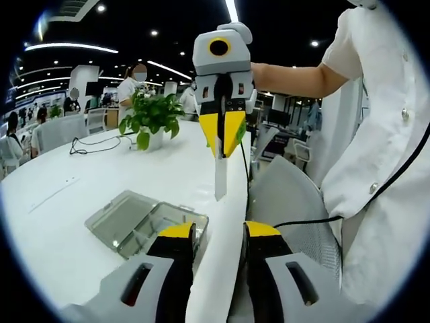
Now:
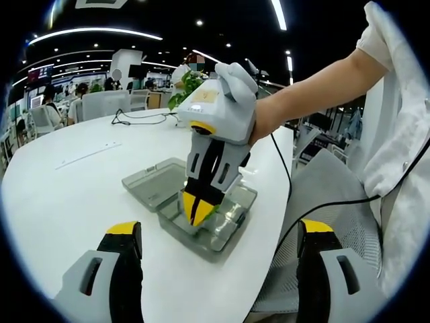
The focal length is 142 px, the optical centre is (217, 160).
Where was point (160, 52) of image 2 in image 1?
[116, 66]
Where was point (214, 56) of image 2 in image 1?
[168, 65]
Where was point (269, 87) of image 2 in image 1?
hidden
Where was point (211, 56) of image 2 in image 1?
[165, 66]
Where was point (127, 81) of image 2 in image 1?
[85, 99]
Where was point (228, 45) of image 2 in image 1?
[182, 53]
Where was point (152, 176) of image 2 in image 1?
[110, 213]
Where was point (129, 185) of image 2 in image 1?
[92, 226]
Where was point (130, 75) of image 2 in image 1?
[87, 94]
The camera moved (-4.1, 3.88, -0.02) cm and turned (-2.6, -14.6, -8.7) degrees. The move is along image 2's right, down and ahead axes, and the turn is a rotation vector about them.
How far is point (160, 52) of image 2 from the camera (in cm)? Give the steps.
Same point in image 1: (116, 66)
Lens distortion: too large to triangulate
Depth by eye ≈ 385.5 cm
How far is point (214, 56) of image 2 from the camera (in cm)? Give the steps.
Same point in image 1: (168, 65)
Lens distortion: too large to triangulate
Depth by eye ≈ 417.3 cm
